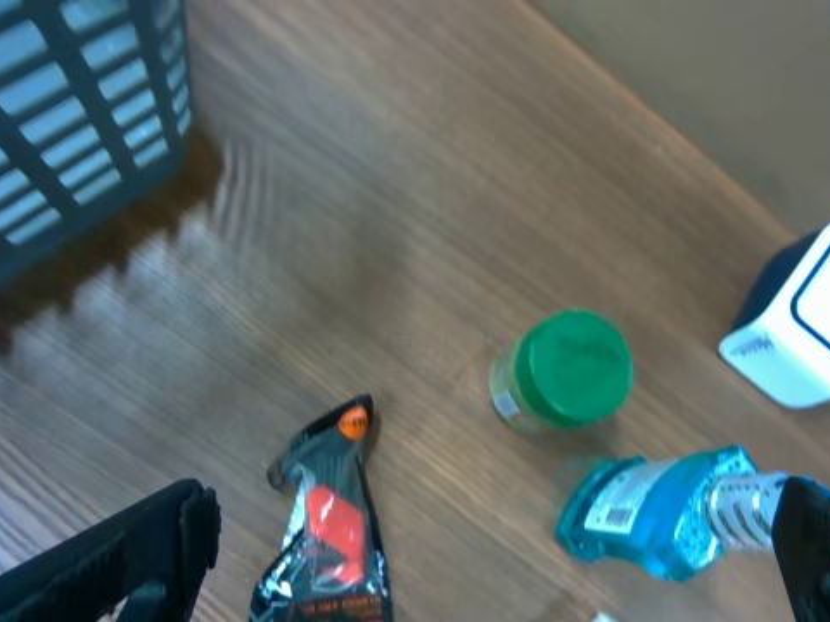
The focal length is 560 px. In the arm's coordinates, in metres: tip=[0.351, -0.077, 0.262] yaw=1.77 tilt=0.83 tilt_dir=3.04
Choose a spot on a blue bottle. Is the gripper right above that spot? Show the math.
Blue bottle: pixel (635, 519)
Going straight down, the gripper lands at: (355, 503)
Gap right in the image: about 0.137 m
Gap up in the image: about -0.006 m
Image right, in the arm's axes = (cos(yaw), sin(yaw)) = (cos(1.77), sin(1.77)) = (-0.198, 0.980)
Image up, in the arm's axes = (-sin(yaw), cos(yaw)) = (-0.980, -0.198)
Move = gap right * image right + gap up * image up = 0.137 * (-0.198, 0.980) + (-0.006) * (-0.980, -0.198) = (-0.021, 0.135) m
Target = tip + move = (0.351, -0.077) + (-0.021, 0.135) = (0.330, 0.058) m
Length of the move = sqrt((-0.021)^2 + 0.135^2) = 0.137 m
Lined up (within 0.02 m)? 0.137 >= 0.02, so no
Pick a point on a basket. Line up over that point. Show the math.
Basket: pixel (66, 80)
Going straight down, the gripper lands at: (355, 503)
Gap right in the image: about -0.141 m
Gap up in the image: about 0.163 m
Image right, in the arm's axes = (cos(yaw), sin(yaw)) = (cos(1.77), sin(1.77)) = (-0.198, 0.980)
Image up, in the arm's axes = (-sin(yaw), cos(yaw)) = (-0.980, -0.198)
Move = gap right * image right + gap up * image up = -0.141 * (-0.198, 0.980) + 0.163 * (-0.980, -0.198) = (-0.132, -0.170) m
Target = tip + move = (0.351, -0.077) + (-0.132, -0.170) = (0.219, -0.247) m
Length of the move = sqrt((-0.132)^2 + (-0.170)^2) = 0.215 m
Lined up to begin with (within 0.02 m)? 0.215 >= 0.02, so no
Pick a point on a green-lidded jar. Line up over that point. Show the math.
Green-lidded jar: pixel (561, 377)
Going straight down, the gripper lands at: (355, 503)
Gap right in the image: about 0.102 m
Gap up in the image: about 0.069 m
Image right, in the arm's axes = (cos(yaw), sin(yaw)) = (cos(1.77), sin(1.77)) = (-0.198, 0.980)
Image up, in the arm's axes = (-sin(yaw), cos(yaw)) = (-0.980, -0.198)
Move = gap right * image right + gap up * image up = 0.102 * (-0.198, 0.980) + 0.069 * (-0.980, -0.198) = (-0.088, 0.086) m
Target = tip + move = (0.351, -0.077) + (-0.088, 0.086) = (0.263, 0.009) m
Length of the move = sqrt((-0.088)^2 + 0.086^2) = 0.123 m
Lined up to begin with (within 0.02 m)? 0.123 >= 0.02, so no
